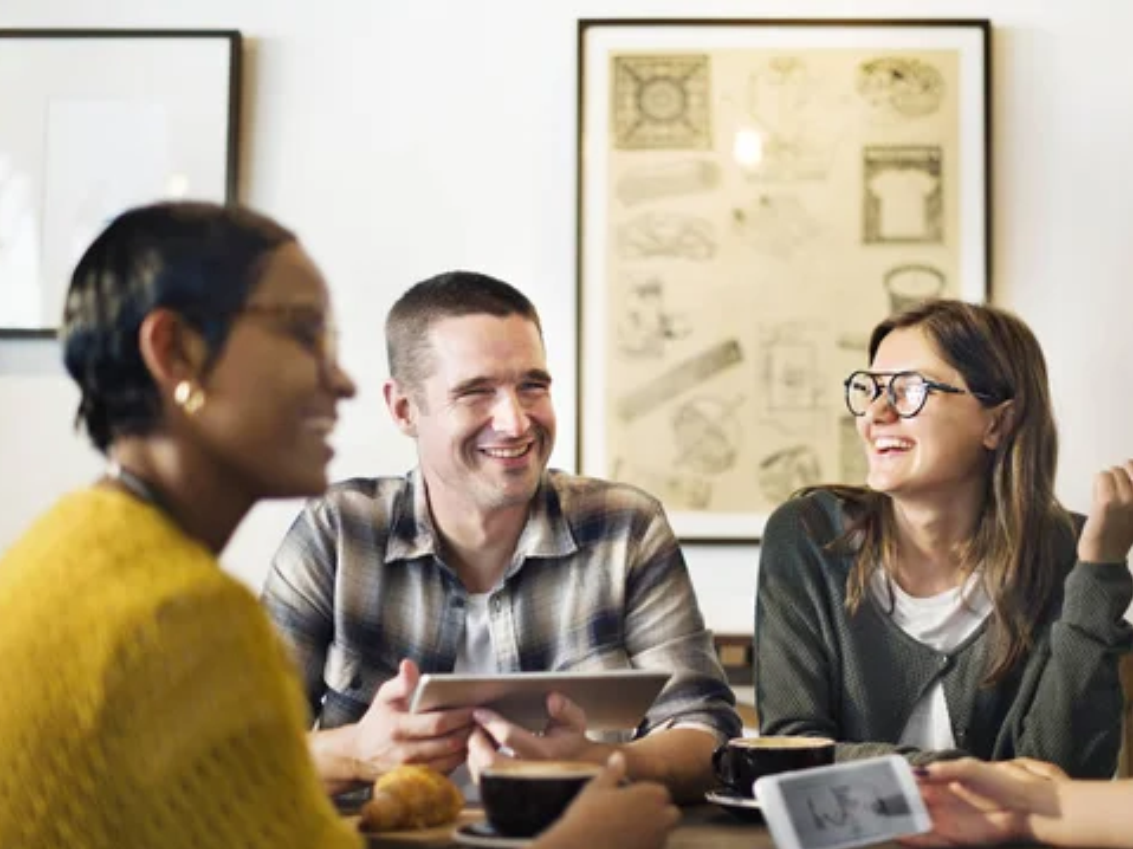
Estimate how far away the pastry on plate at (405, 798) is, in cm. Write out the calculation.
Edges: (361, 809), (464, 803)
Physical size ~ 10.4 cm
Apparent size = sqrt((464 - 361)**2 + (809 - 803)**2) = 103 px
Focal length ~ 1550 px
Depth = focal length * physical size / apparent size = 1550 * 10.4 / 103 = 156.5 cm
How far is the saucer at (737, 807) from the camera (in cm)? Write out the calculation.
Edges: (705, 797), (762, 813)
Physical size ~ 6.2 cm
Apparent size = sqrt((762 - 705)**2 + (813 - 797)**2) = 59 px
Depth = focal length * physical size / apparent size = 1550 * 6.2 / 59 = 162.9 cm
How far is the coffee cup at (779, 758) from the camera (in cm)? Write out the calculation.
Edges: (714, 769), (834, 759)
Physical size ~ 12.7 cm
Apparent size = sqrt((834 - 714)**2 + (769 - 759)**2) = 120 px
Depth = focal length * physical size / apparent size = 1550 * 12.7 / 120 = 164.0 cm
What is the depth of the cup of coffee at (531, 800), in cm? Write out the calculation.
Edges: (479, 777), (595, 777)
Physical size ~ 10.6 cm
Apparent size = 595 - 479 = 116 px
Depth = focal length * physical size / apparent size = 1550 * 10.6 / 116 = 141.6 cm
